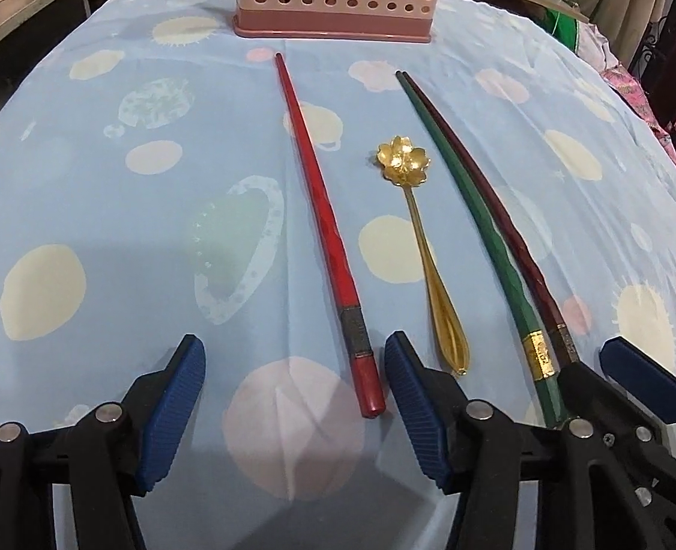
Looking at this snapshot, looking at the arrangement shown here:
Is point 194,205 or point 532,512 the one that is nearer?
point 532,512

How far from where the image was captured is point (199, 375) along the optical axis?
0.109 meters

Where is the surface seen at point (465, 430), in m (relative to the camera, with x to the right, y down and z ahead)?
(0.030, 0.036, 0.077)

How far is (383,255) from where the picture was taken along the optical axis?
0.501 ft

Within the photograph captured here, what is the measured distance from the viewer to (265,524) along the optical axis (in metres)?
0.094

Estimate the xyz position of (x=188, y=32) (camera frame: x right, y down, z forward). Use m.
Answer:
(-0.122, -0.204, 0.244)

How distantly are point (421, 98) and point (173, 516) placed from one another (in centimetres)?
25.5

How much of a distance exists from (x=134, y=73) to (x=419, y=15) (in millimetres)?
251

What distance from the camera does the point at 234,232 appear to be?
0.485 feet

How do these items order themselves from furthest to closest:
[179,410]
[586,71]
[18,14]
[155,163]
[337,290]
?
[586,71], [18,14], [155,163], [337,290], [179,410]

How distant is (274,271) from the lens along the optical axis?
0.464 feet

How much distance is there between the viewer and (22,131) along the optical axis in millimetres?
165

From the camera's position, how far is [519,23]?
1.407ft

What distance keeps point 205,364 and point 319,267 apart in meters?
0.058

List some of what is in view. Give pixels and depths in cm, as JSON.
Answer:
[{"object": "blue patterned tablecloth", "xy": [51, 151], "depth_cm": 15.9}, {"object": "red chopstick", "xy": [322, 211], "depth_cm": 15.6}, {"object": "gold flower-bowled spoon", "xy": [418, 225], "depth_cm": 16.4}, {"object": "maroon chopstick", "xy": [561, 332], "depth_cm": 14.1}, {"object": "green chopstick", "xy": [537, 355], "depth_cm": 13.2}]

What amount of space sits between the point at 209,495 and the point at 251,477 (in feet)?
0.049

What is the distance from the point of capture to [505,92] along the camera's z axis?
0.252 meters

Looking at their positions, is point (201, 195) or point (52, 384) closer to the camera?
point (52, 384)
